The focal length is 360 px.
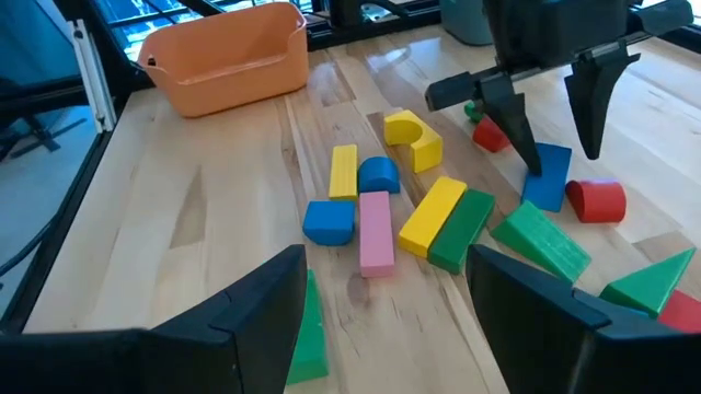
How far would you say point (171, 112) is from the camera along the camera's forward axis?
18.94 inches

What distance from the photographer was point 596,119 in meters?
0.271

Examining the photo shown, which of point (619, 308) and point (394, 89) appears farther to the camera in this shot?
point (394, 89)

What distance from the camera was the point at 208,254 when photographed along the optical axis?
29.5 cm

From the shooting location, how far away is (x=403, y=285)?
254 mm

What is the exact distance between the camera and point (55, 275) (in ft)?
0.975

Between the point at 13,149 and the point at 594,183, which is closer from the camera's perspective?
the point at 594,183

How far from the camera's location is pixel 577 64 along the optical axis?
27.3 cm

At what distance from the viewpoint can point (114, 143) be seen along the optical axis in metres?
0.439

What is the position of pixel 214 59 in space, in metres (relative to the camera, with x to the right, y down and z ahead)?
(-0.211, -0.204, 0.524)

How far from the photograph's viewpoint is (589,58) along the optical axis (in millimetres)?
256

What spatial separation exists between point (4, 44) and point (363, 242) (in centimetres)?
292.8

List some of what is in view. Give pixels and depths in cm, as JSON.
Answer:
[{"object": "pink bar", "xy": [375, 232], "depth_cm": 27.3}]

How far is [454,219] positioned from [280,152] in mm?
203

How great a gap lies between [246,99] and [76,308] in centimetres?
29.4

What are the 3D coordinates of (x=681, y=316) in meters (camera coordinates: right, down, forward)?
(0.184, 0.068, 0.200)

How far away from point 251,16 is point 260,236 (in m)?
0.361

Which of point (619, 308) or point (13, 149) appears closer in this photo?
point (619, 308)
